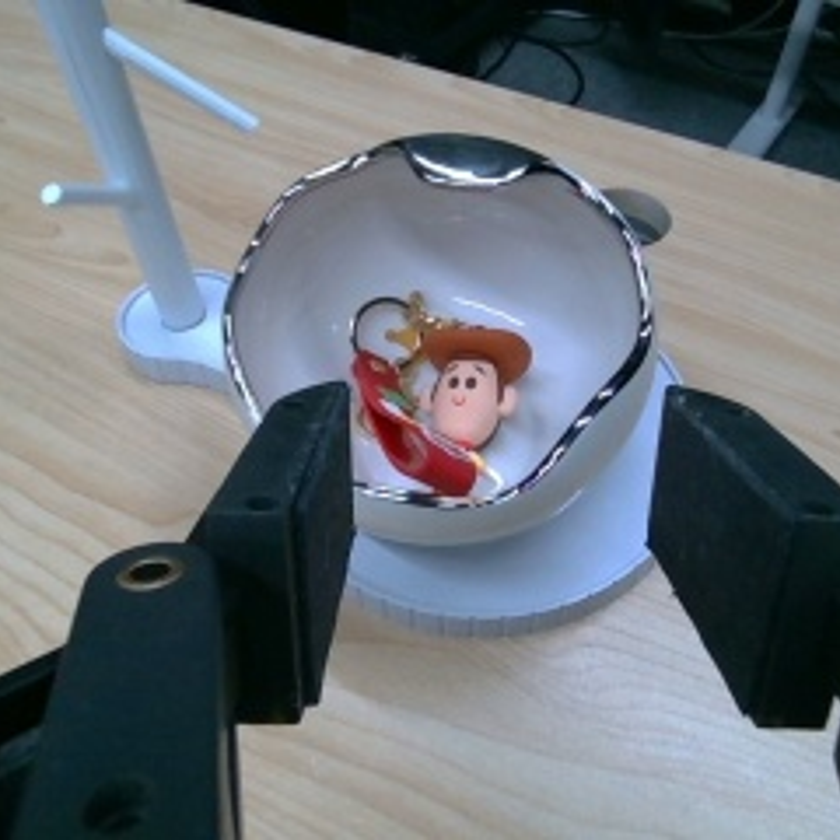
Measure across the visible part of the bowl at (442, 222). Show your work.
Physical span ≈ 13.4 cm
Edge pixels: (296, 182), (597, 474)
Span in the image = √((597 − 296)² + (474 − 182)²) = 419 px
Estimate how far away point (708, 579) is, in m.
0.09
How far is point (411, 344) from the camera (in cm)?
30.0
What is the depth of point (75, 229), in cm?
40.2
